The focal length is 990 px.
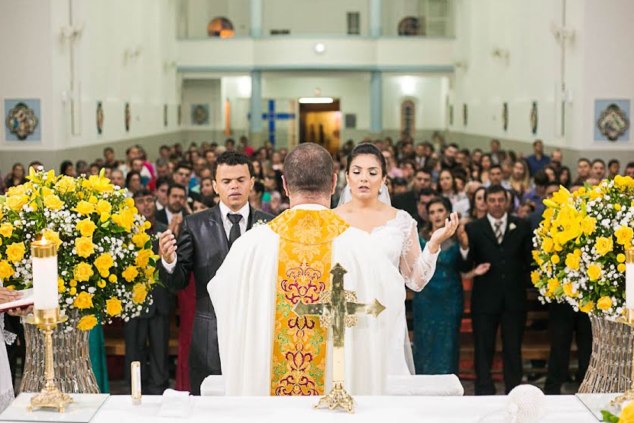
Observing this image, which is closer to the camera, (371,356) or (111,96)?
(371,356)

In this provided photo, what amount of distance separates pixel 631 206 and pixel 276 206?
286 inches

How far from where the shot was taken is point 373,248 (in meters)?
4.28

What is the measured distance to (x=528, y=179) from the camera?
15.2 meters

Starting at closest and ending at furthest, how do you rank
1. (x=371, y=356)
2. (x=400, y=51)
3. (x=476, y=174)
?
1. (x=371, y=356)
2. (x=476, y=174)
3. (x=400, y=51)

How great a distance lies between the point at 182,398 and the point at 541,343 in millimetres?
5840

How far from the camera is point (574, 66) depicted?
17917 millimetres

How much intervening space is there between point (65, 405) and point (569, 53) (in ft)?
52.4

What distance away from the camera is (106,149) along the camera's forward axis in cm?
1743

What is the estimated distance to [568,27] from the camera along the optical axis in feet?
59.5

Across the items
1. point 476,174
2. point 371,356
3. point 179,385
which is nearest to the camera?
point 371,356

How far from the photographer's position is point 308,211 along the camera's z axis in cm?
432

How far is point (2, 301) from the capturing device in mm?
4783

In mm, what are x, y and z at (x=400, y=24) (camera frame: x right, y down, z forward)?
(2943, -6559, 35028)

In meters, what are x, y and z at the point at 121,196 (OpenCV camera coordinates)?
(-1.03, -0.08, 5.22)

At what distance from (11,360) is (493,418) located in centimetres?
518

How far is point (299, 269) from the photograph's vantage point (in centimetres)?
435

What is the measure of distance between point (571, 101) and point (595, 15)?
63.0 inches

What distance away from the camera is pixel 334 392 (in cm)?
366

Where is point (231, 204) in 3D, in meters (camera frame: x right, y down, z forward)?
(-0.48, -0.04, 5.65)

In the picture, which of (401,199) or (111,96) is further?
(111,96)

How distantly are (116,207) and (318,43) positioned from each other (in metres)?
26.7

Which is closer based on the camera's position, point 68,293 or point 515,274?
point 68,293
